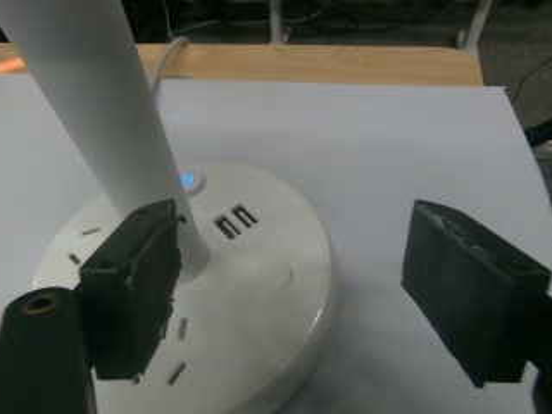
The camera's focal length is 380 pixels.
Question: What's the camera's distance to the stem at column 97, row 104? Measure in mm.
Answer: 79 millimetres.

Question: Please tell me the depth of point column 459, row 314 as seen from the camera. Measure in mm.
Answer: 80 millimetres.

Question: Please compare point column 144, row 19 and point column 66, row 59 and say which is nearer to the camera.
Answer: Point column 66, row 59.

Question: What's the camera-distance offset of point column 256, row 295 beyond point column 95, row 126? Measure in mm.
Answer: 47 millimetres.

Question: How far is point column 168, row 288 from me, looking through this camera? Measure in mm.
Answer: 85 millimetres.

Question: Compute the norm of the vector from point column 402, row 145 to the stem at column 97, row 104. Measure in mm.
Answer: 185 millimetres.

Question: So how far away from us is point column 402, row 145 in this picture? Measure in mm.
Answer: 225 millimetres.

